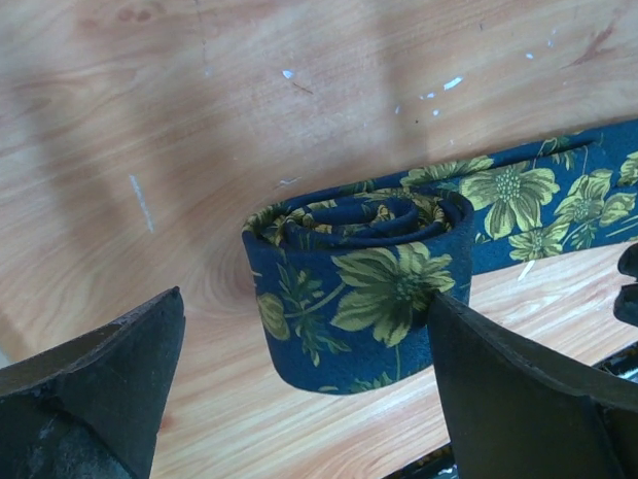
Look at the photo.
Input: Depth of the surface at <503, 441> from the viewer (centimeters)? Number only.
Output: 9.1
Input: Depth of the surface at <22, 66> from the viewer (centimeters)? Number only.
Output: 13.4
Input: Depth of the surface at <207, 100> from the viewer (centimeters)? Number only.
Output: 15.6
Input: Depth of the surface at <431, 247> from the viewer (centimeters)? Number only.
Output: 13.2
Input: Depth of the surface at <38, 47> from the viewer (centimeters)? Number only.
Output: 13.4
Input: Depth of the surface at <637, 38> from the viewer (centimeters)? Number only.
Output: 20.8
